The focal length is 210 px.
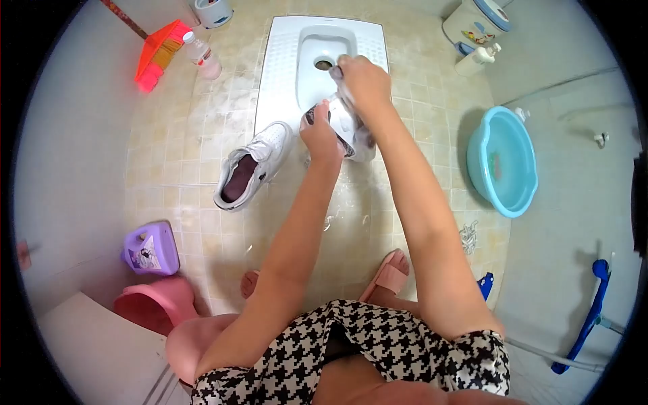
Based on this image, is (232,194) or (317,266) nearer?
(232,194)

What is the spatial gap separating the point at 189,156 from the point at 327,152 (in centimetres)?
48.4

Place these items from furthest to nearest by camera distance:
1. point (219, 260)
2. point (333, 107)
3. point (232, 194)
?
point (219, 260) > point (232, 194) > point (333, 107)

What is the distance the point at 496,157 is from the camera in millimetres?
576

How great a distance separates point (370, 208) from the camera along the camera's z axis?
2.004 feet

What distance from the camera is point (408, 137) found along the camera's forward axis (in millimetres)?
266

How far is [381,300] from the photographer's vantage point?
54.4cm

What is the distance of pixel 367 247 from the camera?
0.61m

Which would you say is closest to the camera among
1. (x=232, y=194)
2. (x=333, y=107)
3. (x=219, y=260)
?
(x=333, y=107)

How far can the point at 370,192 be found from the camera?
61.5cm

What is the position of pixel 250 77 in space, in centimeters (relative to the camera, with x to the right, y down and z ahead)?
(-25.6, -40.7, 52.9)

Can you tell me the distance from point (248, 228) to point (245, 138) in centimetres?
26.2

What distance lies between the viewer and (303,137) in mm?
329

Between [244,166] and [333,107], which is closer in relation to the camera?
[333,107]

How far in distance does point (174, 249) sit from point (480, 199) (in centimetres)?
109.9

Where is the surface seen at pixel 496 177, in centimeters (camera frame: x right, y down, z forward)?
(61.4, -10.3, 57.6)

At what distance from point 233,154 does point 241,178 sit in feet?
0.34

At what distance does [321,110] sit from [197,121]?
18.25 inches

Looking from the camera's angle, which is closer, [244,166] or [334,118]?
[334,118]

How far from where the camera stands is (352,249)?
0.60m

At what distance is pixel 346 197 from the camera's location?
59.5cm

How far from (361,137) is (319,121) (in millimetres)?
78

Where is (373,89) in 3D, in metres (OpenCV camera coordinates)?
(0.060, -0.165, 0.256)
